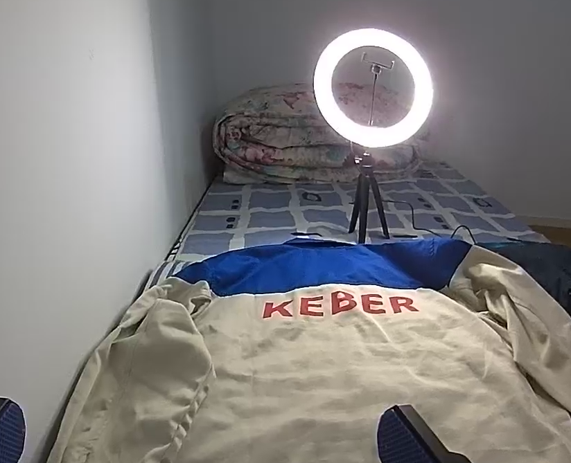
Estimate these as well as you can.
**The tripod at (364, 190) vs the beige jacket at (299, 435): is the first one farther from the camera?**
Yes

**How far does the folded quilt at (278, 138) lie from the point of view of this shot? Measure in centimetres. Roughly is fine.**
139

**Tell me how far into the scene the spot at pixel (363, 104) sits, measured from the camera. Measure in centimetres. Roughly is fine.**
93

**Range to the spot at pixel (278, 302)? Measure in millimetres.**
698

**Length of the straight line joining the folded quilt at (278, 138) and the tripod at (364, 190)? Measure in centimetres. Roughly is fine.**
50

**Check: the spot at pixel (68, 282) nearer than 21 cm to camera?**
No

